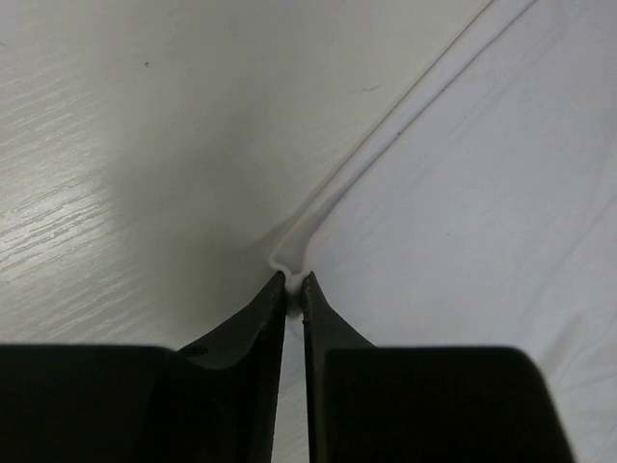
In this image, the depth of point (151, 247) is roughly 13 cm.
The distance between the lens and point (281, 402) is 16 cm.
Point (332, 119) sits 14 cm from the camera.
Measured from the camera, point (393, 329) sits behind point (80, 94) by 6 cm.
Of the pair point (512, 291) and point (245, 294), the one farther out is point (512, 291).
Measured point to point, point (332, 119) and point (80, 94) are 8 cm apart.
